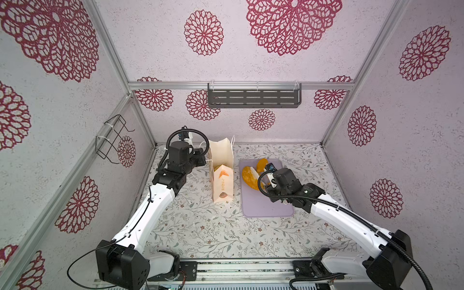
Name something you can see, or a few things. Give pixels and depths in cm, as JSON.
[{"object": "aluminium base rail", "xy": [263, 271], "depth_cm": 76.7}]
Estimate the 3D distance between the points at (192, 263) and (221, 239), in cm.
16.0
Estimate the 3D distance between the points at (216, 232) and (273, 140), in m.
0.747
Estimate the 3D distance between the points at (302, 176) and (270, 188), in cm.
44.9
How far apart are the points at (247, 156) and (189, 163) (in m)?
0.588
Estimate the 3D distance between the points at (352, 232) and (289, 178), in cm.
21.9
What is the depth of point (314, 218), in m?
0.908
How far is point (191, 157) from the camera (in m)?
0.649
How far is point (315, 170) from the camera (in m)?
1.099
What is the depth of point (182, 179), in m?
0.563
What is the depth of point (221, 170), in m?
0.811
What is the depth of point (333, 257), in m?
0.606
